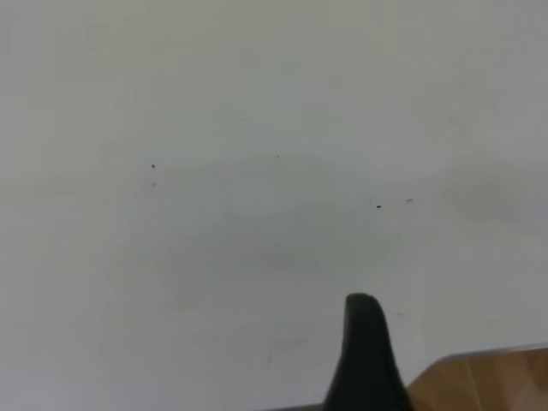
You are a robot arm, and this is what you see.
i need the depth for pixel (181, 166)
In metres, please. 0.490 metres
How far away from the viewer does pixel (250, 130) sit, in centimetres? 50.8 centimetres
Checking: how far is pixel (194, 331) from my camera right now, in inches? 16.5 inches
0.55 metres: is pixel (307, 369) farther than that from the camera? nope
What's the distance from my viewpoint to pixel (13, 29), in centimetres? 57.4 centimetres
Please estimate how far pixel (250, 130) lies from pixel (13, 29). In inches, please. 11.6 inches
